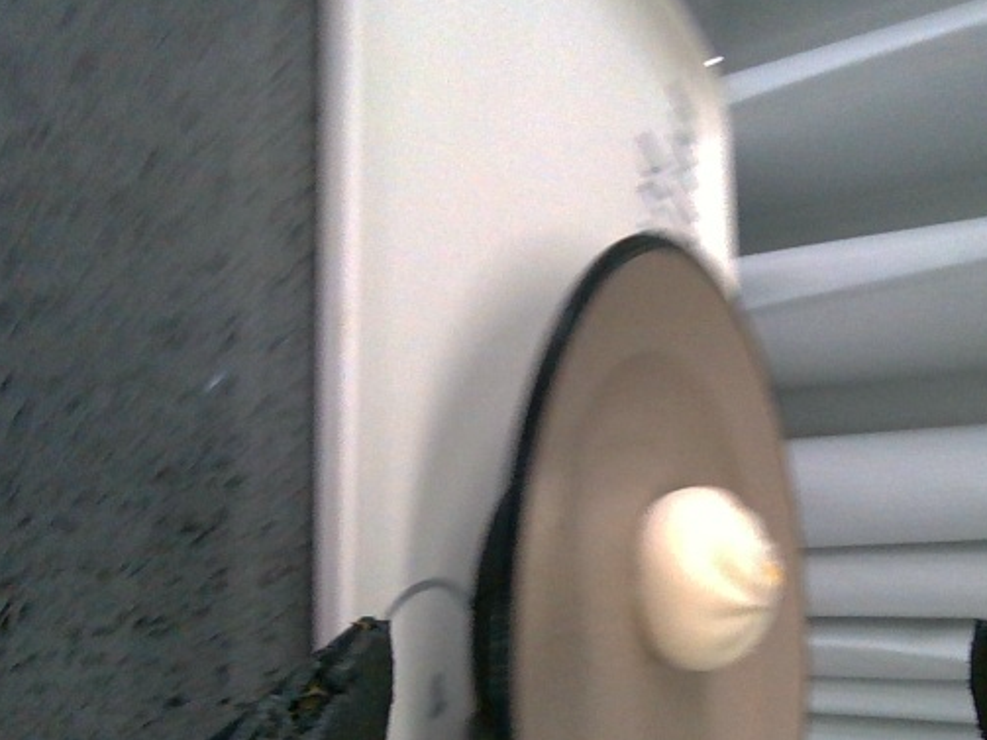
For the arm to point straight at the tray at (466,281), its up/down shift in the gripper's own frame is 0.5 cm up.
For the fingers to line up with the tray, the hand should shift 4.8 cm left.
The gap between the jaw tips and the bun is about 13.6 cm.
